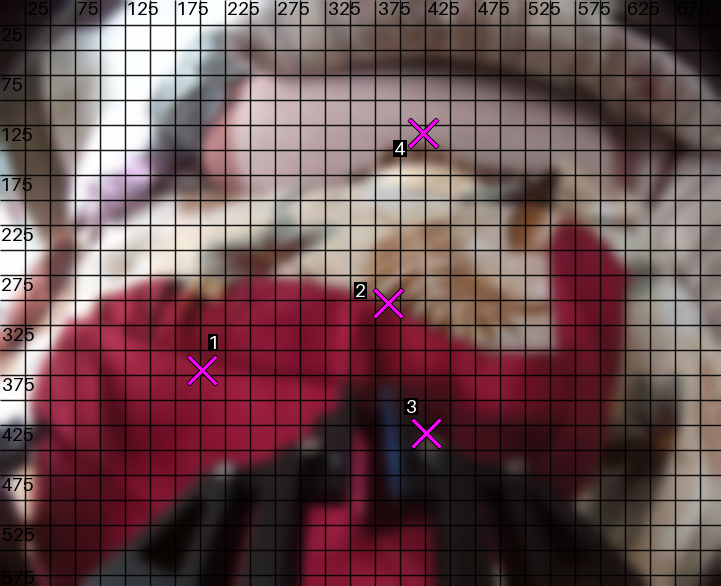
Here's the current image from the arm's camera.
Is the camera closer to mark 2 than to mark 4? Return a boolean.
True

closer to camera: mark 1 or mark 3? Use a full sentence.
Of mark 3 and mark 1, the one nearer the lens is mark 3.

